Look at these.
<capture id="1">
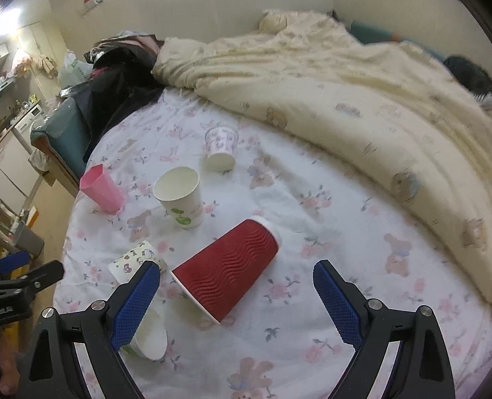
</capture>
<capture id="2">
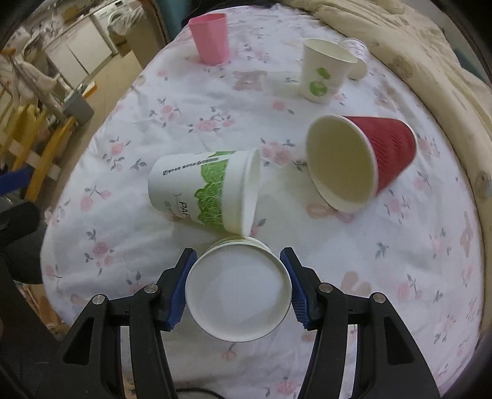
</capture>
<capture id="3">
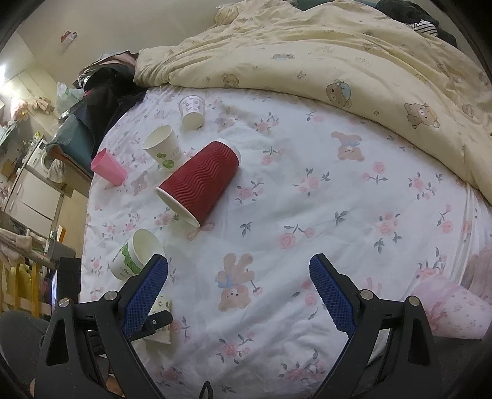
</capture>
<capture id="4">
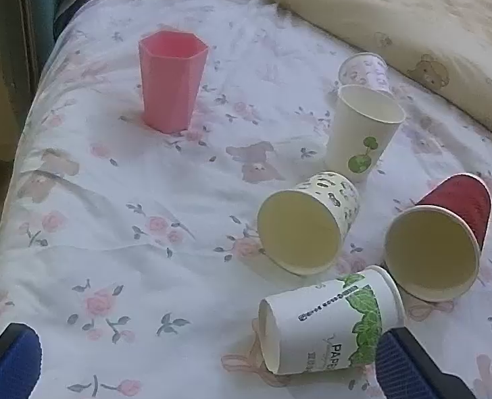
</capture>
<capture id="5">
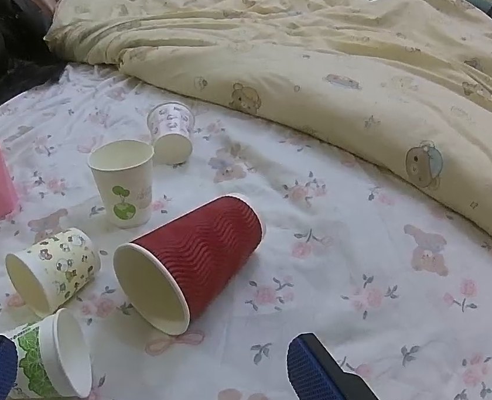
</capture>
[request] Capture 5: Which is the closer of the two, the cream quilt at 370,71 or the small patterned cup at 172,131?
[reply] the small patterned cup
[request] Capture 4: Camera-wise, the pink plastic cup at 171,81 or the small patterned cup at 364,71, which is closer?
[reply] the pink plastic cup
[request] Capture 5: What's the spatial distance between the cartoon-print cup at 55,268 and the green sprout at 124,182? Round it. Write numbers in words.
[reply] eleven centimetres
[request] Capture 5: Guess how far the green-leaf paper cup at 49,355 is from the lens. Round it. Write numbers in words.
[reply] twenty centimetres
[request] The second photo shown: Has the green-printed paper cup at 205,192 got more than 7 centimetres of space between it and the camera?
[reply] yes
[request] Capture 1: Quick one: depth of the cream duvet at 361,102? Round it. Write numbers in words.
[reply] thirty-five centimetres
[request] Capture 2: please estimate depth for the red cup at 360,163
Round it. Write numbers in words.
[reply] eleven centimetres
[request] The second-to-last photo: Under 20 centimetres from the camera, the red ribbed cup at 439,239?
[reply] no
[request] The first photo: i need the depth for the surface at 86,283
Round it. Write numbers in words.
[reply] twenty-six centimetres
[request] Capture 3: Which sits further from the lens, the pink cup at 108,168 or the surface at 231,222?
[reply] the pink cup at 108,168
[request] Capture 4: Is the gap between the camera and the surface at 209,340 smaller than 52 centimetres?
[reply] yes
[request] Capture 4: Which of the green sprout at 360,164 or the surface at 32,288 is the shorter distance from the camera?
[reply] the surface at 32,288
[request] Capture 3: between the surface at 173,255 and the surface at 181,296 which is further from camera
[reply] the surface at 173,255
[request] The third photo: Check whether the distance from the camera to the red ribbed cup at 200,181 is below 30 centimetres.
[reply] yes
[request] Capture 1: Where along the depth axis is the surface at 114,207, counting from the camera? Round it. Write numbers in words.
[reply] thirty-five centimetres
